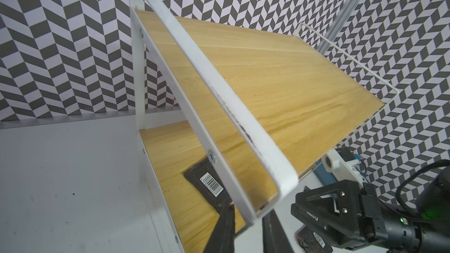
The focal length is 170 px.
> how about the white side rail seen at (281, 171), up or down from the gripper axis in the gripper cam?
Needs to go up.
> What's the lateral misalignment of the white side rail seen at (281, 171) relative to the jaws?
1.8 cm right, more or less.
> What's the range from the camera to the white side rail seen at (281, 171)?
About 6.9 cm from the camera.
